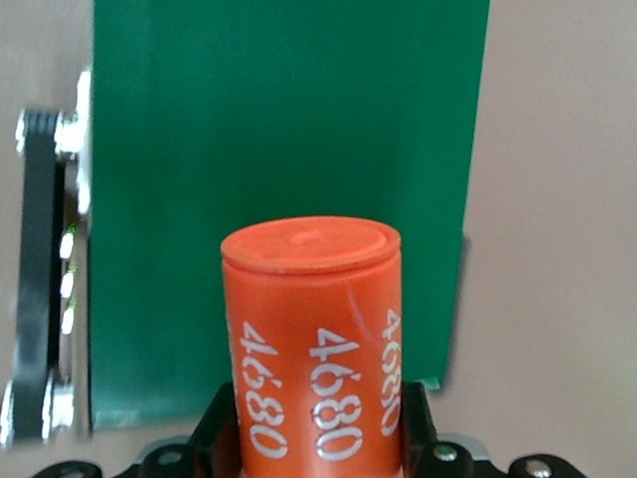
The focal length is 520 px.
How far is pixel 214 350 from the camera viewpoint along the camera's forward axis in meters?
0.207

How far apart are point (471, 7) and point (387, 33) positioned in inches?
1.48

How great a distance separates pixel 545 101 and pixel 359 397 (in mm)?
255

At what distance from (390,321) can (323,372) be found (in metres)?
0.021

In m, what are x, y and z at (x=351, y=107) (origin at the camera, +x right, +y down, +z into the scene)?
(0.013, -0.051, 0.198)

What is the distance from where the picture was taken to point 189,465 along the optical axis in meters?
0.117

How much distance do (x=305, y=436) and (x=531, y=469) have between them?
0.050 meters

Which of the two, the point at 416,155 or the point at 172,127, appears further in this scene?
the point at 416,155

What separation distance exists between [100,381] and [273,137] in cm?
11.0

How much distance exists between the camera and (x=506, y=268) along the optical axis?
0.323 m

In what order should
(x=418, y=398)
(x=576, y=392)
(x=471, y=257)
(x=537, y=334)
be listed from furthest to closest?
(x=576, y=392) → (x=537, y=334) → (x=471, y=257) → (x=418, y=398)

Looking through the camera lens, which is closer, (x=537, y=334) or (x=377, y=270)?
(x=377, y=270)

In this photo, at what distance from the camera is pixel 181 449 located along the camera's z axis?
0.402 feet

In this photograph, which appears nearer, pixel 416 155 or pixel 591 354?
pixel 416 155

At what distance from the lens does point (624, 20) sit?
30.9 centimetres

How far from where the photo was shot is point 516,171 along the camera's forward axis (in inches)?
12.20

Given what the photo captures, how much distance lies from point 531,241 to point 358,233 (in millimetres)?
227

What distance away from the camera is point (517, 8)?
287 mm

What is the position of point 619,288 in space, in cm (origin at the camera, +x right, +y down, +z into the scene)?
(21.5, 3.5, 35.5)

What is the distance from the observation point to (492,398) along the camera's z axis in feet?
1.124

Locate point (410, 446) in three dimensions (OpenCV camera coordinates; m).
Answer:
(0.022, 0.050, 0.124)

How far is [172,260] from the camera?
7.64 inches

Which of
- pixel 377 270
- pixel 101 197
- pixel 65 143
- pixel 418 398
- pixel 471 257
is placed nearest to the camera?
pixel 377 270
